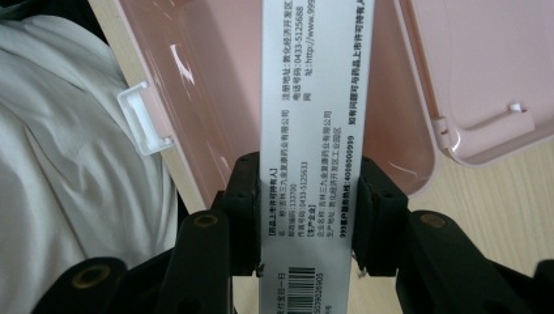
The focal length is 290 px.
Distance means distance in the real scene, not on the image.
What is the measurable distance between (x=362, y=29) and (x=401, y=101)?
0.139 metres

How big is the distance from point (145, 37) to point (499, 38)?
25.3 centimetres

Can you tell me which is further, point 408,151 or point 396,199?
point 408,151

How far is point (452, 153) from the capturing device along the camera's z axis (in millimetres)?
188

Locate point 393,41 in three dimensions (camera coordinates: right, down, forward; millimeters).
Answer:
(76, -75, 183)

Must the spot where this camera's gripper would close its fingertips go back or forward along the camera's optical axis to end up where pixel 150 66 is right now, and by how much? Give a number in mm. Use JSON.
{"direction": "forward", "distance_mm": 59}

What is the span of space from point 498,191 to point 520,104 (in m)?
0.153

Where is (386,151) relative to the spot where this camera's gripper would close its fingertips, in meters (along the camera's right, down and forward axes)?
(0.083, -0.011, 0.125)

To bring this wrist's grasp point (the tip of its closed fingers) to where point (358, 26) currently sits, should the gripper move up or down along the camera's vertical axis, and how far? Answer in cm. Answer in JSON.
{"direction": "up", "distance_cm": 4.1}

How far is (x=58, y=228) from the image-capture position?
253mm

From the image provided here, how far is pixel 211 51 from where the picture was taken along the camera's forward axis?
28.9 centimetres

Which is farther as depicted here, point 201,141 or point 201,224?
point 201,141

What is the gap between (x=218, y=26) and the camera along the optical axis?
0.937 ft

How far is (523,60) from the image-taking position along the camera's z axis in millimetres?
217

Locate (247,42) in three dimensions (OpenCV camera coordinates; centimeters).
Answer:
(-2.9, -11.6, 28.9)

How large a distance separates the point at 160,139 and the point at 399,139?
0.561ft

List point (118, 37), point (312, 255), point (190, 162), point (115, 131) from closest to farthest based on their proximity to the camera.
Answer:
point (312, 255) → point (190, 162) → point (118, 37) → point (115, 131)

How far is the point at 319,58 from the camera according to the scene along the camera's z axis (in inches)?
2.99

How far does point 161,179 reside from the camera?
35.0cm

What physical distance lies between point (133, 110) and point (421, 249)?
19.5cm

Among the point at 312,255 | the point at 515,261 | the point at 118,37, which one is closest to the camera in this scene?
the point at 312,255

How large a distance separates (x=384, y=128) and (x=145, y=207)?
0.275 metres

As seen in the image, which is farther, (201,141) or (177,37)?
(177,37)

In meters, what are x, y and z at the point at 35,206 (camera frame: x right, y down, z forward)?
(-0.209, 0.043, 0.245)

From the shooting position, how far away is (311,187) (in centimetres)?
8.4

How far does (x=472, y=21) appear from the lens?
20.7 cm

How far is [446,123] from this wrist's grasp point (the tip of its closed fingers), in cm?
12.0
